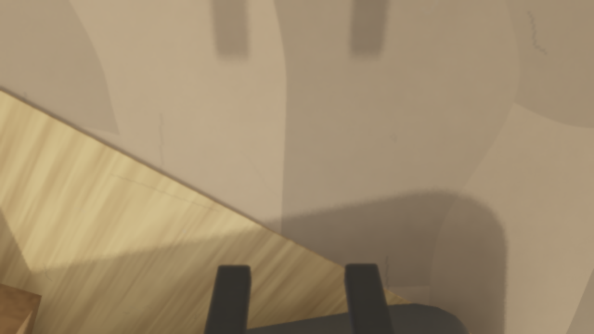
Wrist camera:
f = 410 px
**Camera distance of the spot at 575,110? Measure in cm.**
11 cm

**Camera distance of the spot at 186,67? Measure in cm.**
11 cm

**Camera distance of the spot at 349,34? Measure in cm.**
10 cm

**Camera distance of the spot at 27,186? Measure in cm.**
12 cm

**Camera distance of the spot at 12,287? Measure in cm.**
14 cm

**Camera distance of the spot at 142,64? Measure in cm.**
11 cm

